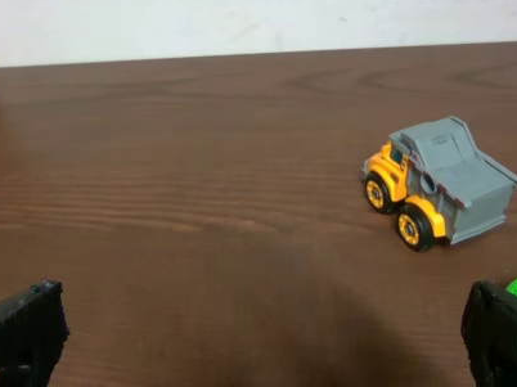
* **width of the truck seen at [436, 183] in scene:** 8.8 cm.
